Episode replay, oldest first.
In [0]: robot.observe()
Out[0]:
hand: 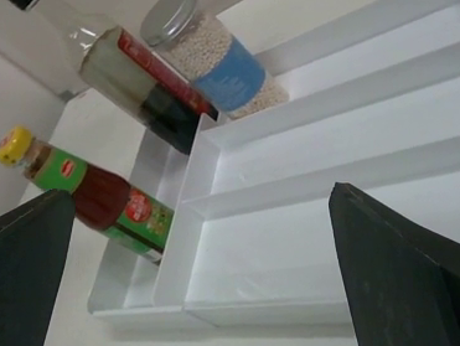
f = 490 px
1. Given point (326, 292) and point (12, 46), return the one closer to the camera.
point (326, 292)
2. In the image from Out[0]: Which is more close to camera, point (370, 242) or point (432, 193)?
point (370, 242)
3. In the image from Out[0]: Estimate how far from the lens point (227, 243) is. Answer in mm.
435 mm
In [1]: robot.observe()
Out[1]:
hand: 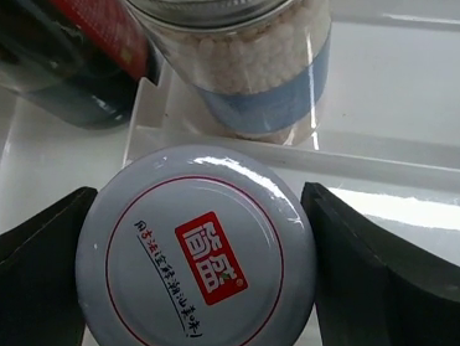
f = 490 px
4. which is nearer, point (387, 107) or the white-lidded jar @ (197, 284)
the white-lidded jar @ (197, 284)
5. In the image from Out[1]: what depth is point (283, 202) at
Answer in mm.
117 mm
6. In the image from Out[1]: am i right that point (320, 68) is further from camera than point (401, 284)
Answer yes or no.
yes
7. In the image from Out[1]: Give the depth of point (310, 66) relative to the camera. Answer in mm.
156 mm
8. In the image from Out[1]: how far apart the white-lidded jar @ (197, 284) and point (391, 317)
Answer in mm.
48 mm
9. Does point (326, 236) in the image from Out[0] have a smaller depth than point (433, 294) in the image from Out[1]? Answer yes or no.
no
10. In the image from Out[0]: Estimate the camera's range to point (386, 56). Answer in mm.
424 mm
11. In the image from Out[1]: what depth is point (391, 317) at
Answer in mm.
77 mm
